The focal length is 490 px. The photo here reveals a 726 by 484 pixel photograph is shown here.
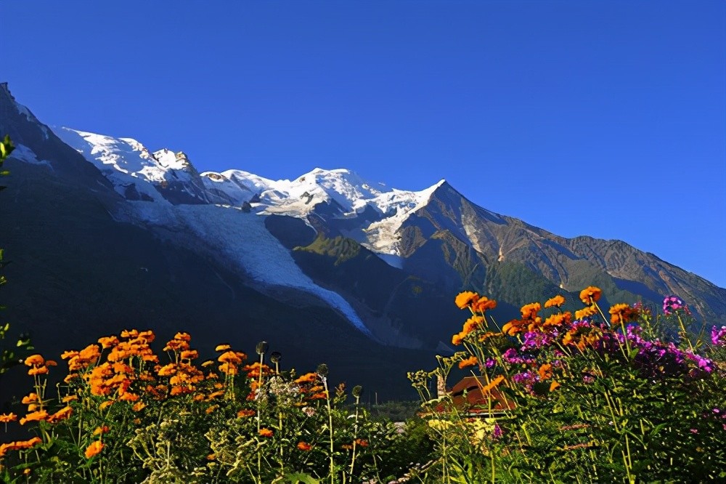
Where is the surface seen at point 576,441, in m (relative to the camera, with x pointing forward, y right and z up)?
(3.29, 1.42, -1.33)

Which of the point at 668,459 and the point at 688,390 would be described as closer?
the point at 668,459

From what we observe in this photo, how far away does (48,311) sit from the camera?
185 ft

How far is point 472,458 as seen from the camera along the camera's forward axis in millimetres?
3328

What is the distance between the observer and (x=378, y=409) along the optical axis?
30688 millimetres

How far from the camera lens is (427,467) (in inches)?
186

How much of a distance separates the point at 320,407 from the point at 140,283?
77.8 meters

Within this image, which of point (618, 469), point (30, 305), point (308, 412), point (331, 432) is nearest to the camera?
point (618, 469)

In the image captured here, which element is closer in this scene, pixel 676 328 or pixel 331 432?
pixel 331 432

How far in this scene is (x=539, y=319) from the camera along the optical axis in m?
3.82

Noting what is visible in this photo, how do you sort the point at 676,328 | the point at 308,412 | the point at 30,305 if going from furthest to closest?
1. the point at 30,305
2. the point at 676,328
3. the point at 308,412

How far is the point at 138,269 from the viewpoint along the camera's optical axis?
261 ft

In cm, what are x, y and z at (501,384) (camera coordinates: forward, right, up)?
(346, 97, -99)

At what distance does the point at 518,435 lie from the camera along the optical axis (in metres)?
3.17

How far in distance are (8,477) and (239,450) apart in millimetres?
2680

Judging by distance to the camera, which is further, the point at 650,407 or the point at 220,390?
the point at 220,390

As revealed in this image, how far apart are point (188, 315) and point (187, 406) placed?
2900 inches

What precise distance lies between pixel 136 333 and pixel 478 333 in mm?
4546

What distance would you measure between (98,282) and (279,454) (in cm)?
7397

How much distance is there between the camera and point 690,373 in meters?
3.90

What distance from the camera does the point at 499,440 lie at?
3555 mm

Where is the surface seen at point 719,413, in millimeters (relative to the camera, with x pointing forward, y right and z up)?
(3375, 2435, -1174)

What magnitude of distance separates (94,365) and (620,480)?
5.93m
